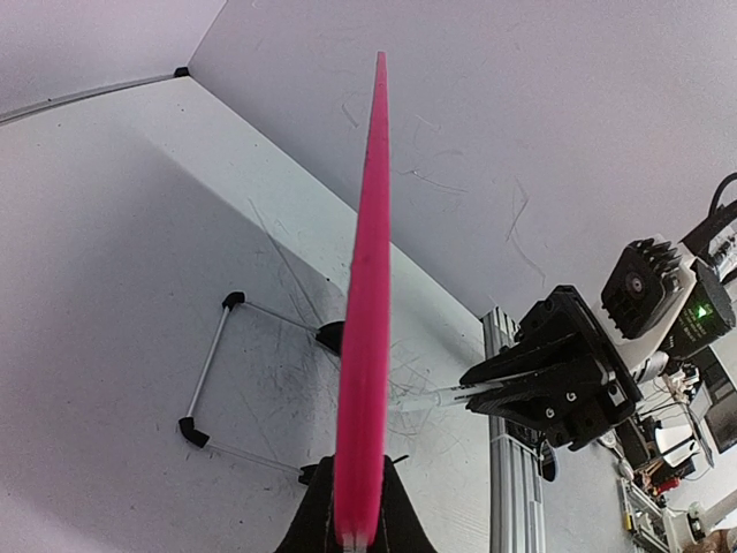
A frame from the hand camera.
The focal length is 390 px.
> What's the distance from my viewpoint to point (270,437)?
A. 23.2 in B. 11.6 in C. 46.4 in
B. 11.6 in
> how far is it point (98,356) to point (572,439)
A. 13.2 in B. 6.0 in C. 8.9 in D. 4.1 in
A. 13.2 in
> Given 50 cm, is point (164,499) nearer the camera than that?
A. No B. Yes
B. Yes
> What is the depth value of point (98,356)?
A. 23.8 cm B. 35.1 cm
A. 23.8 cm
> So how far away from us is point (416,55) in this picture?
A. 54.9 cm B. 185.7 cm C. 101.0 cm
A. 54.9 cm
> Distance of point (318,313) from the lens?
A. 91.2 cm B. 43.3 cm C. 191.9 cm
B. 43.3 cm
